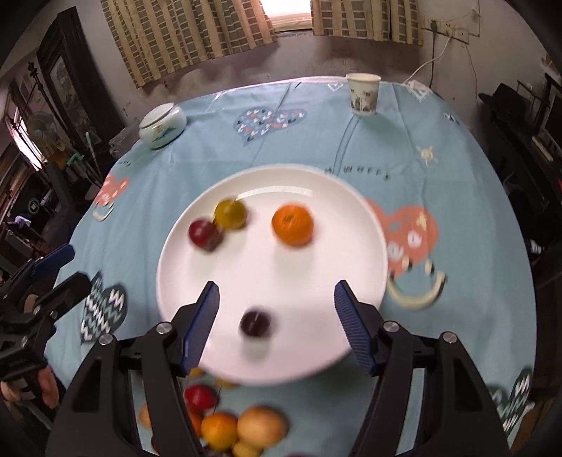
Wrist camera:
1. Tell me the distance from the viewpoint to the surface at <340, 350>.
15.3 cm
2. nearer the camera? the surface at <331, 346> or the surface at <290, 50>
the surface at <331, 346>
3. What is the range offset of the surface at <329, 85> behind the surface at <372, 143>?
14.6 cm
